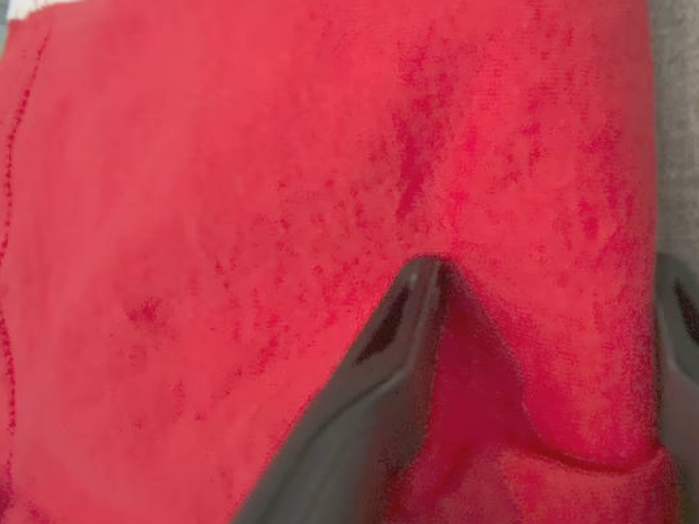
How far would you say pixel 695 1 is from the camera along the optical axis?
9.1 centimetres

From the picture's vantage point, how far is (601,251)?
0.08m

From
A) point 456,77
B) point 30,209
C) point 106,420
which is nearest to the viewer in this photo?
point 456,77

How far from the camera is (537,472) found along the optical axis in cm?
8.7

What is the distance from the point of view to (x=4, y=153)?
0.552 ft

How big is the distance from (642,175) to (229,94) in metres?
0.07

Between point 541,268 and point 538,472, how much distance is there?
2.8cm

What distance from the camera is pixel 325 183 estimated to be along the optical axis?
0.351ft

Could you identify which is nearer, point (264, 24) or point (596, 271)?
point (596, 271)

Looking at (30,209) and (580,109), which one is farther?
(30,209)

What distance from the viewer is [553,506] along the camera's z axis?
0.278ft

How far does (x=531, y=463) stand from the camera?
0.09m

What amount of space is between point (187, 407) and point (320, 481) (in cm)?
5.8

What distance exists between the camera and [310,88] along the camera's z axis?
0.352ft

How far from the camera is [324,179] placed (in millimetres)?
107

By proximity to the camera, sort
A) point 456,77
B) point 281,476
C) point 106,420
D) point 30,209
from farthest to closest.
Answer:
point 30,209, point 106,420, point 456,77, point 281,476

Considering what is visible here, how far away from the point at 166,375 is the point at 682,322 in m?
0.09

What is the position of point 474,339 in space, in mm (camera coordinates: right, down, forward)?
(19, 12, 97)

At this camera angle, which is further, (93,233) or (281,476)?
(93,233)

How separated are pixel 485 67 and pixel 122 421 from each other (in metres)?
0.09

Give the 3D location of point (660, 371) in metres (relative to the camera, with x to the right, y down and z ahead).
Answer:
(0.041, 0.015, 0.080)

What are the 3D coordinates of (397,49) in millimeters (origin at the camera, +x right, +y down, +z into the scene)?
(7, -33, 99)

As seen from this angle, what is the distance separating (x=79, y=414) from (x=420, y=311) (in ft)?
0.26
